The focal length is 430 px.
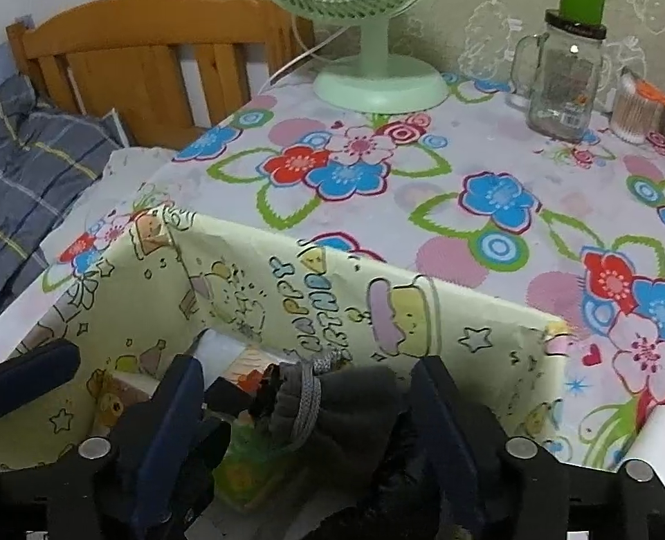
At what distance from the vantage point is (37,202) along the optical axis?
2.288 feet

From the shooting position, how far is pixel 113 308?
0.181 meters

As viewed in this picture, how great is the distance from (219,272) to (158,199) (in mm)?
205

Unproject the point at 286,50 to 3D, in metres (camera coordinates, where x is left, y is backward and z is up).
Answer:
(0.068, -0.605, 0.344)

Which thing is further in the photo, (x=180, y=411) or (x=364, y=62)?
(x=364, y=62)

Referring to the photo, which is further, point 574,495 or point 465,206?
point 465,206

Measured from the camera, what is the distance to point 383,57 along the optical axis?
48.3cm

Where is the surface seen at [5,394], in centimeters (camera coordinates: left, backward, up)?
(11.4, -11.3, -4.6)

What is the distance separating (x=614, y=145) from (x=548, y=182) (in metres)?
0.162

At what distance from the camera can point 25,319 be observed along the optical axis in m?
0.272

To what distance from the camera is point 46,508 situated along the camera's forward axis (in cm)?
5.6

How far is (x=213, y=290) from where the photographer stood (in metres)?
0.217

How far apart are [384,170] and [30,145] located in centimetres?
87.2

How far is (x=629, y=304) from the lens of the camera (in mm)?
264

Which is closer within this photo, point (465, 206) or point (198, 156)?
point (465, 206)

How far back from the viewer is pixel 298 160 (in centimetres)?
40.3

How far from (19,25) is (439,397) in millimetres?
1368

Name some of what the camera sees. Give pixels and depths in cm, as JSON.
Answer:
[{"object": "flowered table", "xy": [517, 196], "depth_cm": 35.2}]
